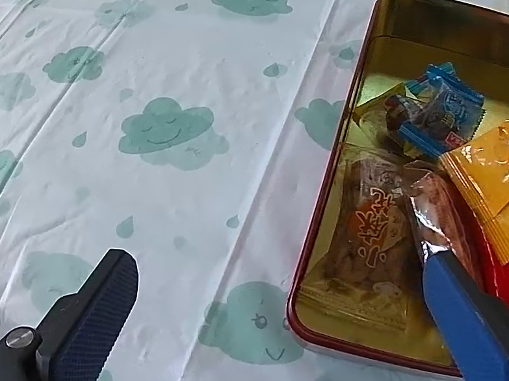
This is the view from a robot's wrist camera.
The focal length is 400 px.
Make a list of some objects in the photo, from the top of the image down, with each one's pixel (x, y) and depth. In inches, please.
blue candy wrapper: [454, 114], 8.3 in
yellow snack packet: [370, 116], 10.1 in
brown snack packet: [437, 224], 7.0 in
brown snack packet: [369, 269], 7.4 in

